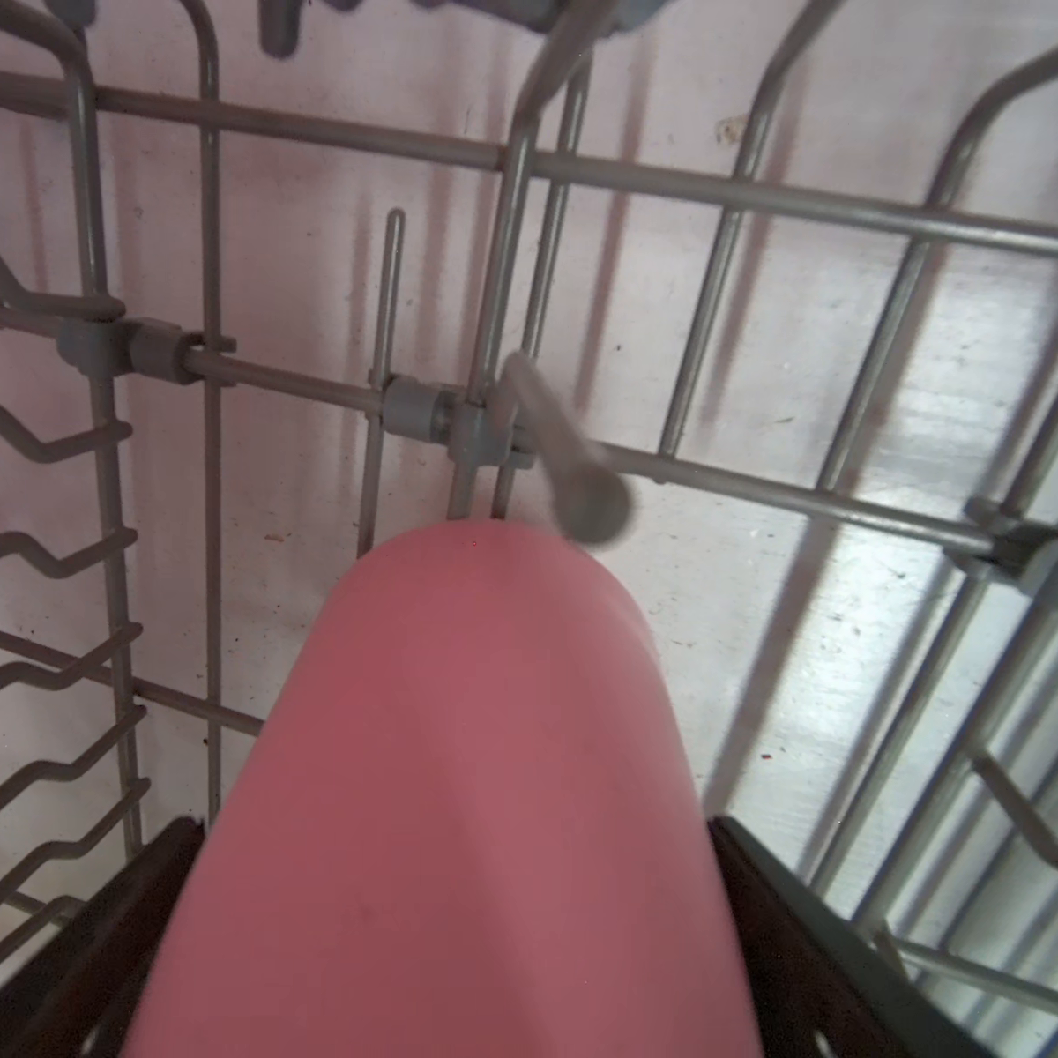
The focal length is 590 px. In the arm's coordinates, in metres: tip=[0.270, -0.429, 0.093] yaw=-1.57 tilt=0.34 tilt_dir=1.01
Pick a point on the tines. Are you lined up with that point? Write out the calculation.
Tines: pixel (391, 294)
Going straight down, the gripper lands at: (529, 628)
Gap right in the image ≈ -0.022 m
Gap up in the image ≈ 0.082 m
Image right, in the arm's axes = (cos(yaw), sin(yaw)) = (cos(-1.57), sin(-1.57)) = (0.001, -1.000)
Image up, in the arm's axes = (-sin(yaw), cos(yaw)) = (1.000, 0.001)
Move = gap right × image right + gap up × image up = -0.022 × (0.001, -1.000) + 0.082 × (1.000, 0.001) = (0.082, 0.022) m
Goal = tip + move = (0.270, -0.429) + (0.082, 0.022) = (0.352, -0.407) m
Distance to move = √(0.082² + 0.022²) = 0.085 m
Lined up (within 0.02 m)? 0.085 ≥ 0.02, so no
